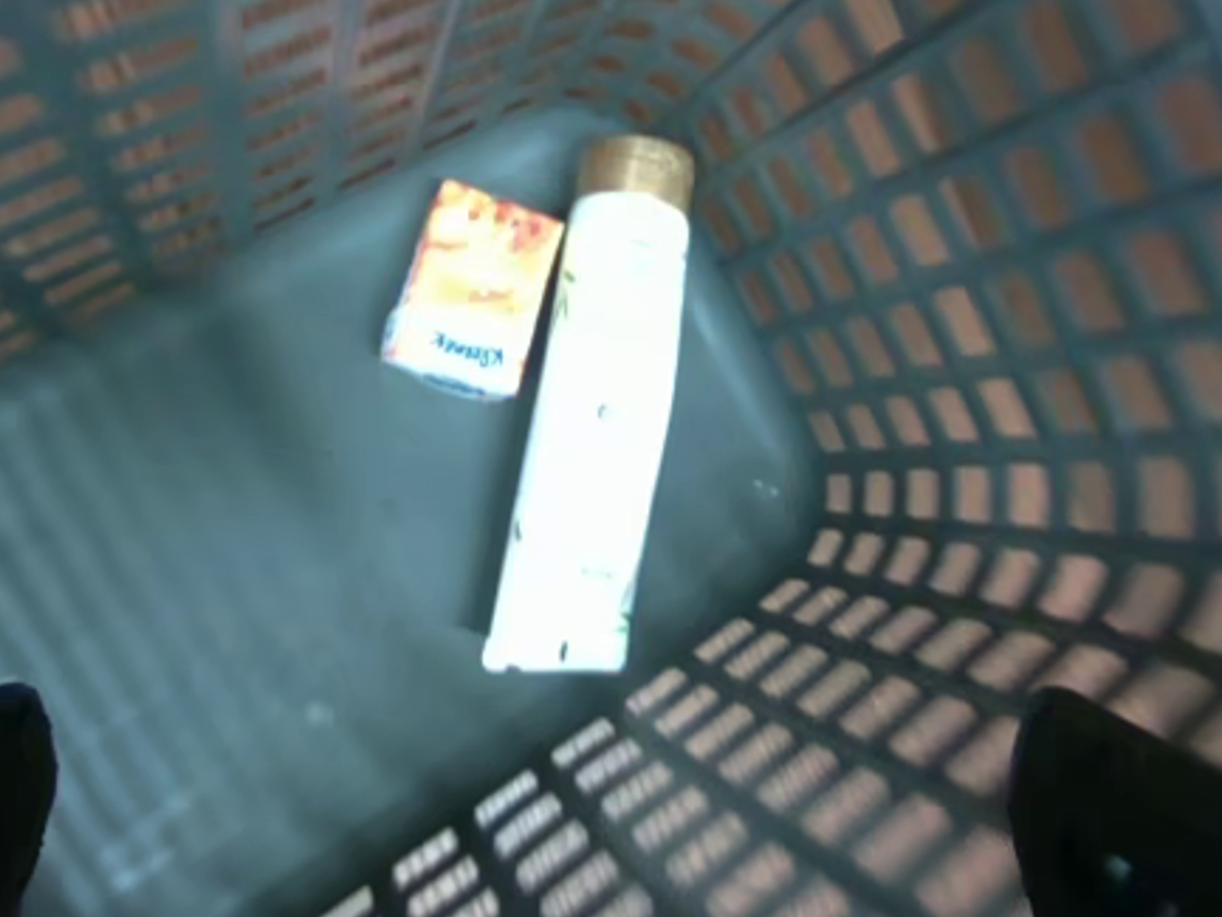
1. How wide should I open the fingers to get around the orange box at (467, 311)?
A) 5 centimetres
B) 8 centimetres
A)
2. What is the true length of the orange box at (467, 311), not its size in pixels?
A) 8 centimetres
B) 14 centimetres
A)
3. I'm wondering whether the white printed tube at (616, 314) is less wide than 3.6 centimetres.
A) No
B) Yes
A)
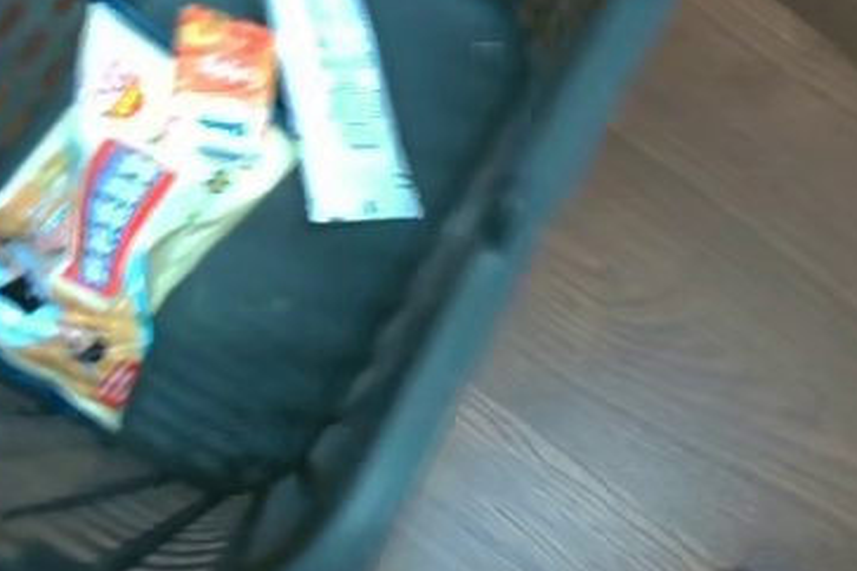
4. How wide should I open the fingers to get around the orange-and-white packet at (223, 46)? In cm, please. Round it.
5 centimetres
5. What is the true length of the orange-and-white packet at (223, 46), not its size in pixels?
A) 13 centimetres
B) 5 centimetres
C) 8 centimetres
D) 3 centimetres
C)
